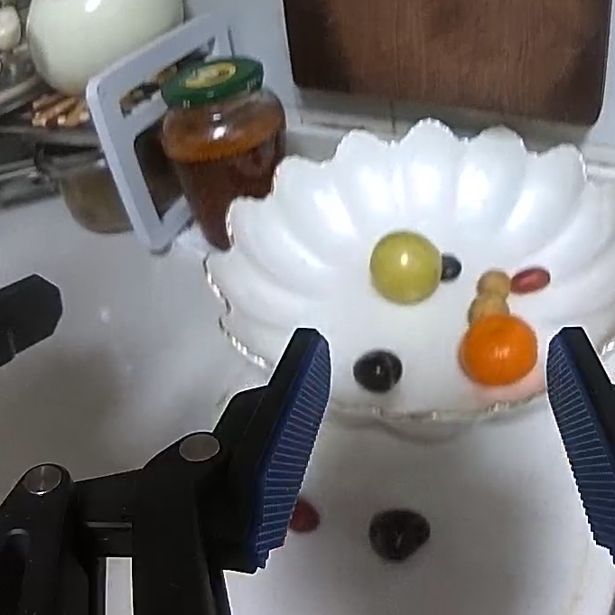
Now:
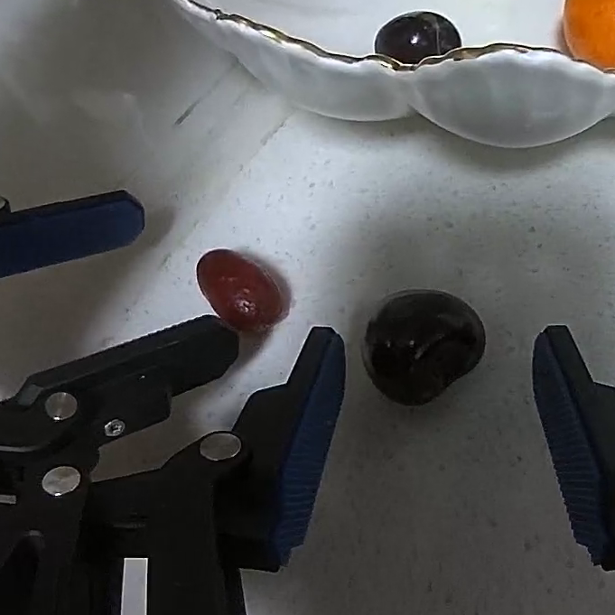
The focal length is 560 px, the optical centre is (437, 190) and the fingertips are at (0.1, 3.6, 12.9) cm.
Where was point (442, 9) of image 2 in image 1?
[389, 341]
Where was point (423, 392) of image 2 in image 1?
[400, 553]
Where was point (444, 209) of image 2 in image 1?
[397, 462]
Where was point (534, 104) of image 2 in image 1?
[445, 421]
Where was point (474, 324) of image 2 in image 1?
[422, 522]
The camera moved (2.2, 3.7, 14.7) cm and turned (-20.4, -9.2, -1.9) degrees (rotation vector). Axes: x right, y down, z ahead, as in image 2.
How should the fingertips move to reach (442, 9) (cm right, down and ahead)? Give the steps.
In image 1: (389, 341)
Lens distortion: too large to triangulate
Depth ≈ 22.4 cm
Right of the camera ≈ 0.2 cm
Down from the camera ≈ -7.5 cm
Offset = (right, down, depth) - fingertips = (0.2, -7.5, 22.4) - (0.1, 3.6, 12.9) = (0.1, -11.1, 9.5) cm
Between the fingers? no
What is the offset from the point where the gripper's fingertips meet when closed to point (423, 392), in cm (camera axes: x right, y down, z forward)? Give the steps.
In image 1: (400, 553)
Lens distortion: too large to triangulate
Depth ≈ 12.3 cm
Right of the camera ≈ -0.3 cm
Down from the camera ≈ 4.7 cm
Offset = (right, down, depth) - fingertips = (-0.3, 4.7, 12.3) - (0.1, 3.6, 12.9) = (-0.4, 1.1, -0.6) cm
Between the fingers? yes
